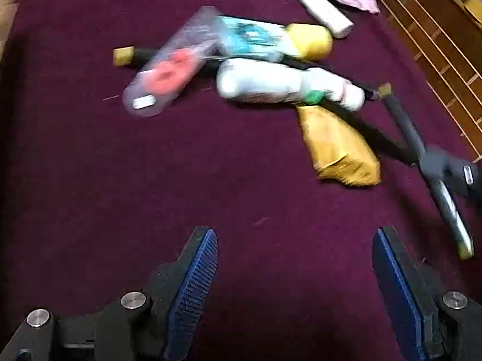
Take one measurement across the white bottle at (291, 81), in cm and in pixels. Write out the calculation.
True size ≈ 3.1 cm
Edge pixels: (289, 102), (293, 67)
Size in pixels = √((293 − 289)² + (102 − 67)²) = 35 px
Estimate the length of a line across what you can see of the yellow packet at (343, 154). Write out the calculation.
True size ≈ 6.9 cm
Edge pixels: (328, 110), (354, 187)
Size in pixels = √((354 − 328)² + (187 − 110)²) = 81 px
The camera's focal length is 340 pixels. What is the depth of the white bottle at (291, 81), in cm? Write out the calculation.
Depth = focal length × true size ÷ size in pixels = 340 × 3.1 ÷ 35 = 30.1 cm
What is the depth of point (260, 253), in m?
0.21
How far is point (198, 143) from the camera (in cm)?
23.3
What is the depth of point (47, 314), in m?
0.06
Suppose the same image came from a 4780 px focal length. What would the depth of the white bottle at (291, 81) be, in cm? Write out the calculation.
Depth = focal length × true size ÷ size in pixels = 4780 × 3.1 ÷ 35 = 423.4 cm
